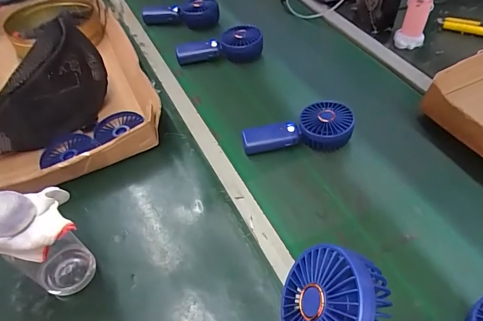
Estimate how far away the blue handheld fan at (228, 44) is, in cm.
74.6
